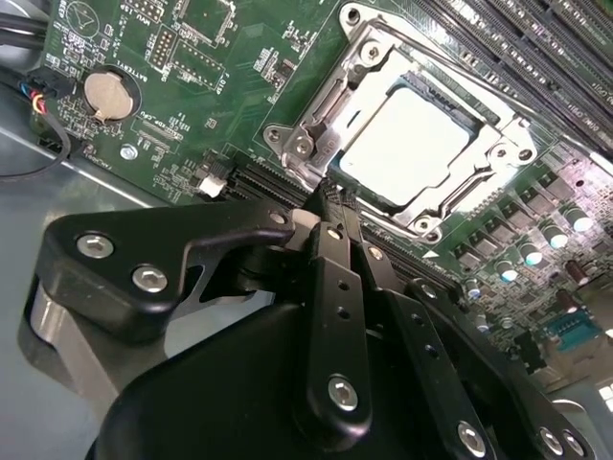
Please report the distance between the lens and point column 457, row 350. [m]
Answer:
0.101
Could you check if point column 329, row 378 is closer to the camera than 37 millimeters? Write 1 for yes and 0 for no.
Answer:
0
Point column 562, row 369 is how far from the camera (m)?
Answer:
0.217
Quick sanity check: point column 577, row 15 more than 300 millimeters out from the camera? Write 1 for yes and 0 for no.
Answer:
0
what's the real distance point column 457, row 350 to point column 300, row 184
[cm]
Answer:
10.4
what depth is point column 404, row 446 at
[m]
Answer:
0.065
